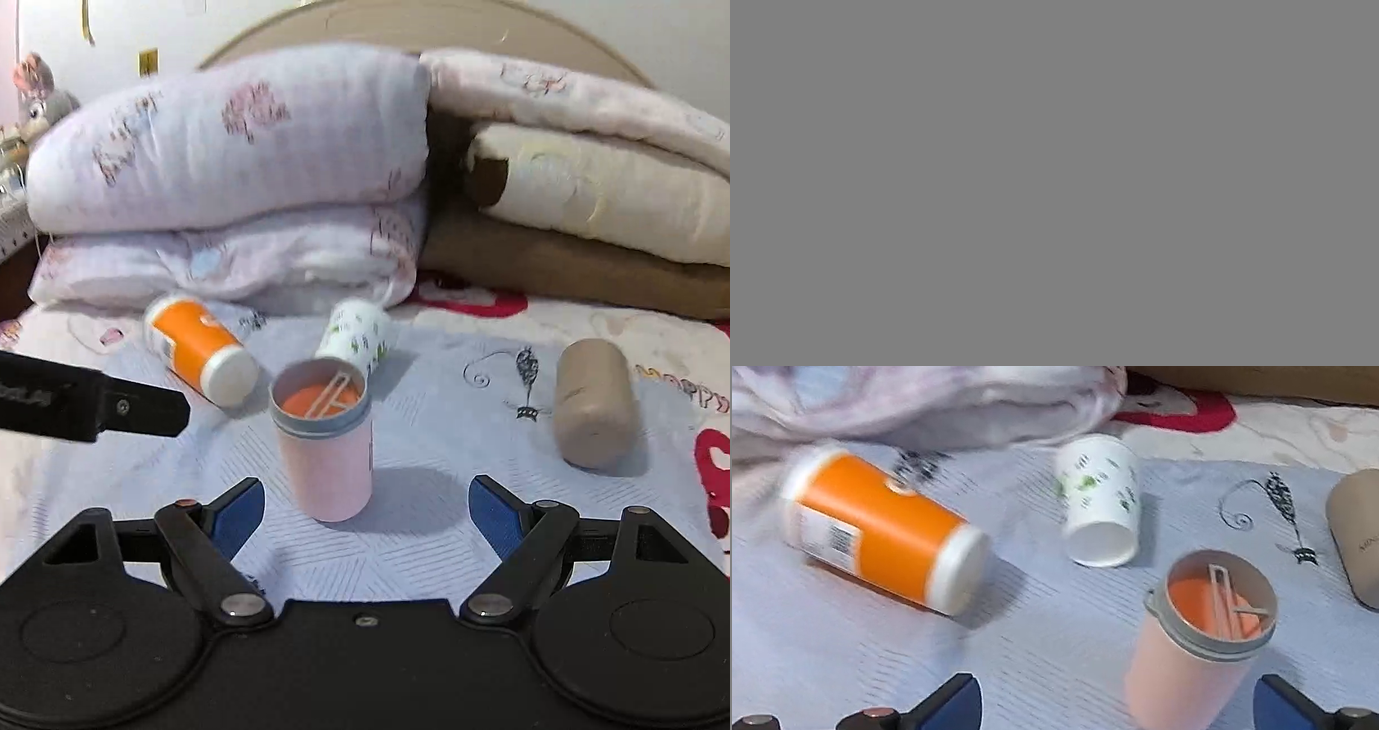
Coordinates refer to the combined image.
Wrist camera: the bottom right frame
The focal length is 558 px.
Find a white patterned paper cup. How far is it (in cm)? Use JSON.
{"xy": [1100, 498], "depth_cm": 38.8}
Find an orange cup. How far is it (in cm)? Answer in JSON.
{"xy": [878, 533], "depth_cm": 32.3}
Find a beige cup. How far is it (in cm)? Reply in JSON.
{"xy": [1375, 540], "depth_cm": 40.4}
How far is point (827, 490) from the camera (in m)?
0.323
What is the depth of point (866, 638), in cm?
33.7
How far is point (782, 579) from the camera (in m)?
0.353
